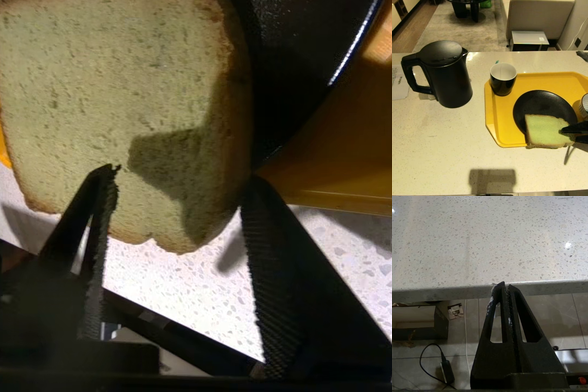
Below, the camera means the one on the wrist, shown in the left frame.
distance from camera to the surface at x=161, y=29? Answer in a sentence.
The range from the camera to the surface at x=161, y=29 is 111 mm.
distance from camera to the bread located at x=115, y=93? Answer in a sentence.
The range from the camera to the bread located at x=115, y=93 is 128 mm.
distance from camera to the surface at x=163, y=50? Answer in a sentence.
The range from the camera to the surface at x=163, y=50 is 113 mm.
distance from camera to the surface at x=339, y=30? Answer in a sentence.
The range from the camera to the surface at x=339, y=30 is 100 mm.
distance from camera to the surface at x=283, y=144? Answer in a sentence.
The range from the camera to the surface at x=283, y=144 is 125 mm.
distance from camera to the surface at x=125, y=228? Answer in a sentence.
The range from the camera to the surface at x=125, y=228 is 142 mm.
